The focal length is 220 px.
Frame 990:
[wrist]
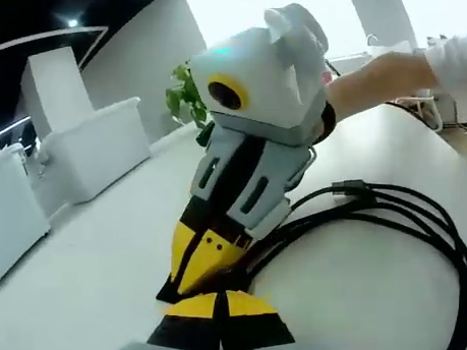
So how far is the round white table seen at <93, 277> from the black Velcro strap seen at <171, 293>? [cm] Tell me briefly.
13.5 centimeters or so.
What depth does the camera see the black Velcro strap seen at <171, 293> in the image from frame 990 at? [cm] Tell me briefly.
That's 14.8 centimeters.
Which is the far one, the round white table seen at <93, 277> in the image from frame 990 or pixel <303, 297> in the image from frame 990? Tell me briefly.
That's the round white table seen at <93, 277> in the image from frame 990.
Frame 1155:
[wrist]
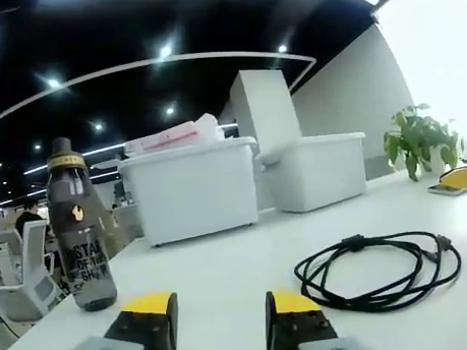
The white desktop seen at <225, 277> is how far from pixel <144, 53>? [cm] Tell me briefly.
I'd say 312.1 centimeters.
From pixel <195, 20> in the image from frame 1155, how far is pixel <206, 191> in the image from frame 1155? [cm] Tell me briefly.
Around 251.0 centimeters.
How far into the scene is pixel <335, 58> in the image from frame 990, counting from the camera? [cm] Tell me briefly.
Roughly 186.8 centimeters.
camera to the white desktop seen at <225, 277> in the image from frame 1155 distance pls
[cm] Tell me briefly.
Depth: 29.8 centimeters.
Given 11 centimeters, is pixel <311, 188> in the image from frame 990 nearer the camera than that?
No
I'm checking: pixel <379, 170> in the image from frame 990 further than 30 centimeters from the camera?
No
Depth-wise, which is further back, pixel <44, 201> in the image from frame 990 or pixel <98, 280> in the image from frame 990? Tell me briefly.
Probably pixel <44, 201> in the image from frame 990.
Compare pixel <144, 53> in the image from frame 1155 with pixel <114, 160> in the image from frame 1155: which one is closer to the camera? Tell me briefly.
It looks like pixel <144, 53> in the image from frame 1155 is nearer.
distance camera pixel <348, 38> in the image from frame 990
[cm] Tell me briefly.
Roughly 169.4 centimeters from the viewpoint.
